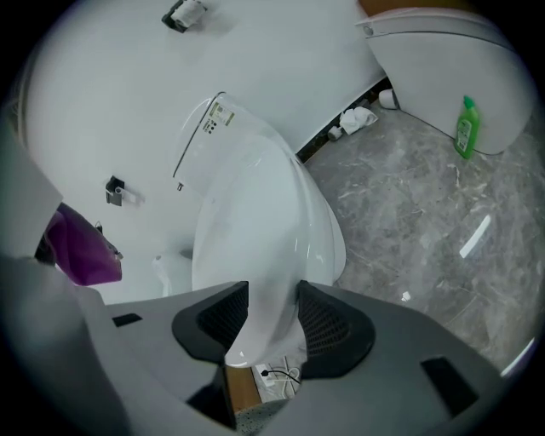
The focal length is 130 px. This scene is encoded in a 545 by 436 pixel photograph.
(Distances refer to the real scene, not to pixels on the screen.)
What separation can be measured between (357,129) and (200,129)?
30.65 inches

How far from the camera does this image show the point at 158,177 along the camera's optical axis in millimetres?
646

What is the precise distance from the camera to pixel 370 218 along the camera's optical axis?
0.42 metres

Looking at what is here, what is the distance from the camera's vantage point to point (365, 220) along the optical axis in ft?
1.43

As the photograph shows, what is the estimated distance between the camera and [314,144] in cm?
73.3

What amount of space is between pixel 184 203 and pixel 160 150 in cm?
40.3

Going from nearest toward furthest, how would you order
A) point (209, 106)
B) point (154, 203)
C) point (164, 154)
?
point (209, 106), point (164, 154), point (154, 203)

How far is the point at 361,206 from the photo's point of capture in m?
0.46

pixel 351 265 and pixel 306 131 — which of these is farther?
pixel 306 131

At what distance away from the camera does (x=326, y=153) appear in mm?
706

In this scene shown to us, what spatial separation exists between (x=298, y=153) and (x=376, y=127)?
0.49m

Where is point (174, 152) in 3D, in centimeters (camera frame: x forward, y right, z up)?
(37.1, -36.3, 24.9)

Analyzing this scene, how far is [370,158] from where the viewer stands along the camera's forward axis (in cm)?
48.5

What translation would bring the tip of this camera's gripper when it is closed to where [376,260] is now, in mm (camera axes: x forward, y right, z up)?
(253, 361, -85)

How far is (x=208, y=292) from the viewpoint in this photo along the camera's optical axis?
6.8 cm

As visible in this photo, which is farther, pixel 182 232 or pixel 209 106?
pixel 182 232

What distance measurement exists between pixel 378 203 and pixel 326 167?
1.194ft

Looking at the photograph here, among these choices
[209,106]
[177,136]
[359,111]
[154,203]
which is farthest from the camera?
[154,203]

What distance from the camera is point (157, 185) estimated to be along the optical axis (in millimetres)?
679

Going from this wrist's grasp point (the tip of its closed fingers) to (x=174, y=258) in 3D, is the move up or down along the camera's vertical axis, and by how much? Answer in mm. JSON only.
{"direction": "down", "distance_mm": 297}

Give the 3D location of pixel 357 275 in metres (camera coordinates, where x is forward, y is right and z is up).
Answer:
(0.392, 0.300, -0.199)

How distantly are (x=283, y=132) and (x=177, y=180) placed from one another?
0.60m

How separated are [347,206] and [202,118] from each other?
2.102 feet

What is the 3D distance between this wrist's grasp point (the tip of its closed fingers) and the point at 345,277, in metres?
0.45

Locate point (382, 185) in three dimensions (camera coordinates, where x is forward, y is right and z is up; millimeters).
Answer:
(417, 441, 140)

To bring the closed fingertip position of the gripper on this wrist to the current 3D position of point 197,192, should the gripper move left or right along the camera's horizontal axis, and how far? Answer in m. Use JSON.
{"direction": "left", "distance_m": 0.298}

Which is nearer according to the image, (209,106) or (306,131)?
(209,106)
